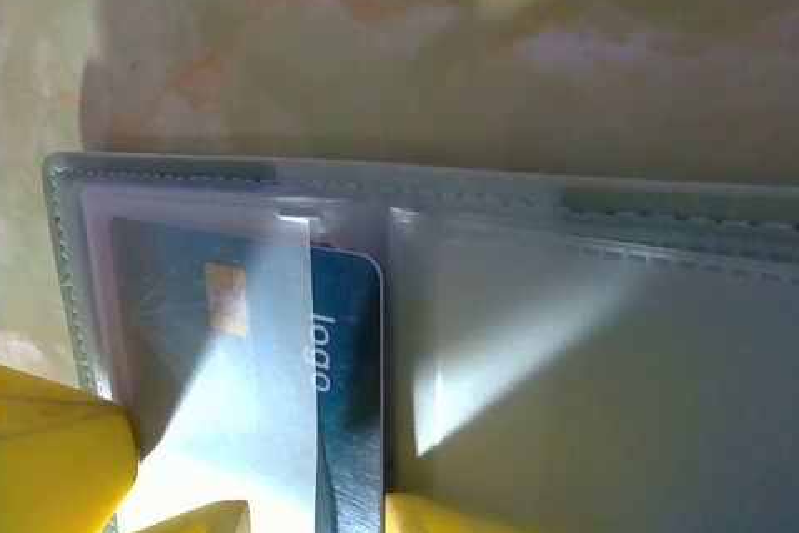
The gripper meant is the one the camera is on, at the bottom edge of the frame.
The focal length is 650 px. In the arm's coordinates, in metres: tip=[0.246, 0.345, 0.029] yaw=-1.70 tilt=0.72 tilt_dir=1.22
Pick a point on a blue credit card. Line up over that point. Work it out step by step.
Blue credit card: pixel (347, 357)
Where the gripper would land: (348, 502)
Error right in the image ≈ 0.000 m
Error up in the image ≈ 0.024 m
Image right, in the arm's axes = (cos(yaw), sin(yaw)) = (cos(-1.70), sin(-1.70)) = (-0.129, -0.992)
Image up, in the arm's axes = (-sin(yaw), cos(yaw)) = (0.992, -0.129)
Move = error right × image right + error up × image up = 0.000 × (-0.129, -0.992) + 0.024 × (0.992, -0.129) = (0.024, -0.003) m
Target = tip + move = (0.246, 0.345) + (0.024, -0.003) = (0.270, 0.342) m
Distance to move = √(0.024² + (-0.003)²) = 0.024 m
Lined up to begin with (within 0.02 m)? 0.024 ≥ 0.02, so no
